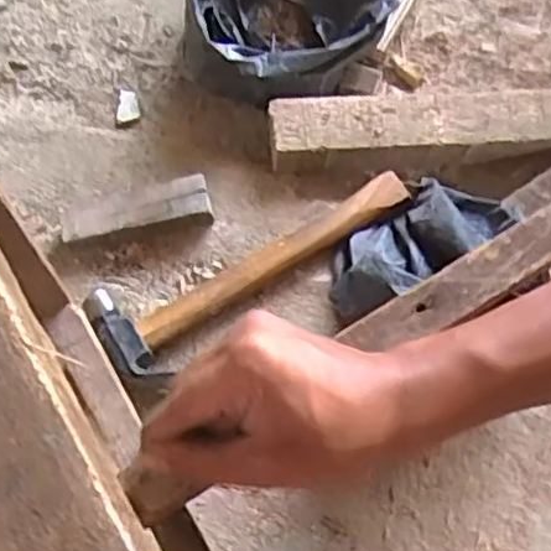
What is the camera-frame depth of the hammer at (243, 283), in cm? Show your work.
Opposite edges: (90, 324), (408, 196)
True size across the view ≈ 25.1 cm
Size in the image = √((408 − 90)² + (324 − 196)²) = 343 px
Focal length ≈ 770 px
Distance from the camera = focal length × true size / size in the image = 770 × 25.1 / 343 = 56.3 cm
